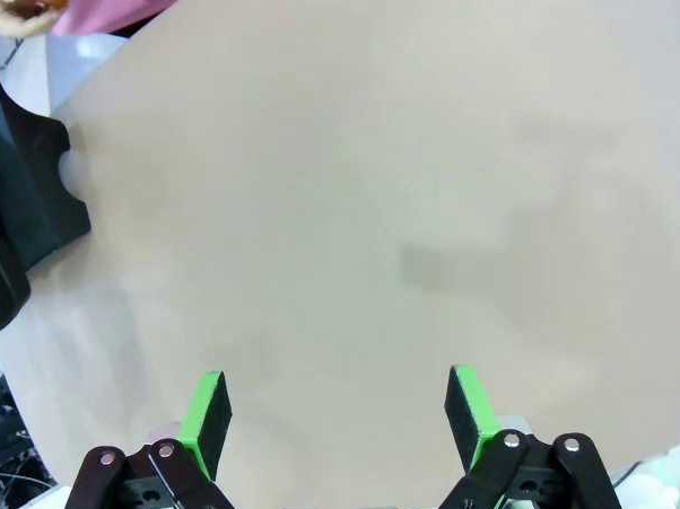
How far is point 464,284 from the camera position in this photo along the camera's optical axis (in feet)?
1.035

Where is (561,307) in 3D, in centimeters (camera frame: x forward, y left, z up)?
(29.1, -17.6, -4.1)

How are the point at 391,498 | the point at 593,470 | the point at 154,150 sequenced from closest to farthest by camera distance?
1. the point at 593,470
2. the point at 391,498
3. the point at 154,150

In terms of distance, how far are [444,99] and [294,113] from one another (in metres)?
0.129

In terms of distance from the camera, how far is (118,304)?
0.447m

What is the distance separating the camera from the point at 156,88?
1.277 ft

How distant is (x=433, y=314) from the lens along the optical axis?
0.327 metres

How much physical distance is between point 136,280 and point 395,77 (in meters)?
0.350

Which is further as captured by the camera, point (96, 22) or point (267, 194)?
point (96, 22)

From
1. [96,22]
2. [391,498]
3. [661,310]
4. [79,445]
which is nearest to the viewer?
[661,310]

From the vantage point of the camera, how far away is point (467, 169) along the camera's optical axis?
30.3 cm

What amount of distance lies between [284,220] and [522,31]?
261 millimetres

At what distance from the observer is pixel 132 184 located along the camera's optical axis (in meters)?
0.414

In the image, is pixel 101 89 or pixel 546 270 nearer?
pixel 546 270

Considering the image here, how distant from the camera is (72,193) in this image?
454 millimetres

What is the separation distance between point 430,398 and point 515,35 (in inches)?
12.31

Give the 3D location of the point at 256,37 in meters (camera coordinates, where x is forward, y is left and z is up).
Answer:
(0.344, 0.077, 0.205)

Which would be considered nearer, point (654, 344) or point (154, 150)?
point (654, 344)

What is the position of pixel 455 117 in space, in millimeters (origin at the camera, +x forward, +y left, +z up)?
(300, -90, 107)

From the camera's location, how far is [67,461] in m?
0.574

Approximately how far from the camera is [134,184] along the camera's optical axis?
41.4cm

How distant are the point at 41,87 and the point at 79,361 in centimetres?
210.7

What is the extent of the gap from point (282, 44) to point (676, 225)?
14.66 inches
